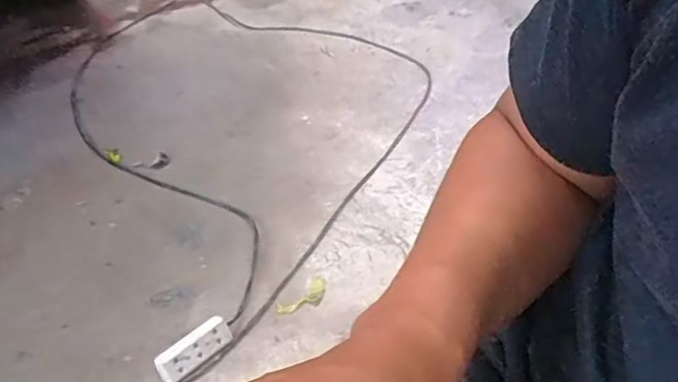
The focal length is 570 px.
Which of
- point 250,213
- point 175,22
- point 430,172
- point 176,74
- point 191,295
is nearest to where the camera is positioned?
point 191,295

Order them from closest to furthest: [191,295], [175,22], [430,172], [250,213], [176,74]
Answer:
1. [191,295]
2. [250,213]
3. [430,172]
4. [176,74]
5. [175,22]

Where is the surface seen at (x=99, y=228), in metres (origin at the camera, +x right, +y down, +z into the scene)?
(-0.443, 0.069, 1.052)

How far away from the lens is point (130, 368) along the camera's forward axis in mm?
822

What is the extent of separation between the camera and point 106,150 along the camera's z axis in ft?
4.02

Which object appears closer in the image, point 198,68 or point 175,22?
point 198,68

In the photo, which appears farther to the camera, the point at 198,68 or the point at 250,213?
the point at 198,68

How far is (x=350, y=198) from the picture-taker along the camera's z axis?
113.8 cm

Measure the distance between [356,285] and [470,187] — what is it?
655 millimetres

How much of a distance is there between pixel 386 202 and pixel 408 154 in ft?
0.59

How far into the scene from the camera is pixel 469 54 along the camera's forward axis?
163.8 centimetres

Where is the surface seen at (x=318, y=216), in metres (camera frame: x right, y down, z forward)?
(-0.040, 0.049, 1.091)

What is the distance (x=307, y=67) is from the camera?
1.56 m

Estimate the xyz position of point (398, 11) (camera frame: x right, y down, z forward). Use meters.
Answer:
(0.204, -0.620, 1.966)

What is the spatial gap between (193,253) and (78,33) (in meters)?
0.97

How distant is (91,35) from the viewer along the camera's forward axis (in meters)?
1.68

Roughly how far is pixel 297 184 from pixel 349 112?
0.32m

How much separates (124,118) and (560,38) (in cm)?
116.4

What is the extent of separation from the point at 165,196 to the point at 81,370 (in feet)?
1.29

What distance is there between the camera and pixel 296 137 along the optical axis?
1295mm

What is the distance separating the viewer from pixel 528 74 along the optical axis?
309 mm

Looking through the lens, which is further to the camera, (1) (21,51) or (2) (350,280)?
(1) (21,51)

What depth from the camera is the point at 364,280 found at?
3.146 feet
